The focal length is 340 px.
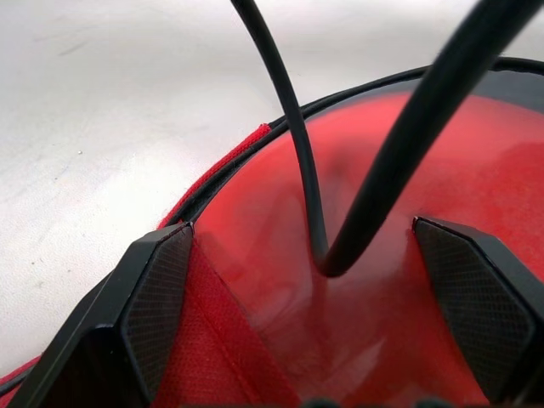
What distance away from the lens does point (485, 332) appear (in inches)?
2.69

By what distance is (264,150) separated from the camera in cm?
11.6

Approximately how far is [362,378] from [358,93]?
10.7 centimetres

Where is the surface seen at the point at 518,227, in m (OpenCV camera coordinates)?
(0.074, 0.006, 0.098)

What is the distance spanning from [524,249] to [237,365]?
0.289ft

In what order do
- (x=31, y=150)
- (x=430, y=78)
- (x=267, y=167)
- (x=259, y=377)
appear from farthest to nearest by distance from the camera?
1. (x=31, y=150)
2. (x=267, y=167)
3. (x=259, y=377)
4. (x=430, y=78)

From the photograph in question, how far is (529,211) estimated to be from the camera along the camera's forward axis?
0.100 metres

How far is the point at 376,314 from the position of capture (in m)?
0.089

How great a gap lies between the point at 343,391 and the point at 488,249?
0.046 metres

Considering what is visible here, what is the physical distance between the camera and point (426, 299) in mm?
90

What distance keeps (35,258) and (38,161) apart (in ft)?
0.182

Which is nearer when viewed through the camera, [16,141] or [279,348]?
[279,348]

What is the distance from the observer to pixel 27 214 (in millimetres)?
137

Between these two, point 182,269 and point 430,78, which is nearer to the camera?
point 430,78

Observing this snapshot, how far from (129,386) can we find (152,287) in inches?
0.73

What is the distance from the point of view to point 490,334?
67 millimetres

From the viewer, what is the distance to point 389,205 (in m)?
0.064

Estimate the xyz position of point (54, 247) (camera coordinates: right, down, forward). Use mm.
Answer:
(-81, 16, 126)

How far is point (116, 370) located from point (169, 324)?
17mm

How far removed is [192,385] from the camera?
0.079 m

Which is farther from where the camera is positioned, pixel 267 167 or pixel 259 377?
pixel 267 167

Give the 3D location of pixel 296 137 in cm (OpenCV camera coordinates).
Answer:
(0.9, -2.3, 11.1)

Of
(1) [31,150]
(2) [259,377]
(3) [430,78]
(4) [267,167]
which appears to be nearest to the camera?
(3) [430,78]
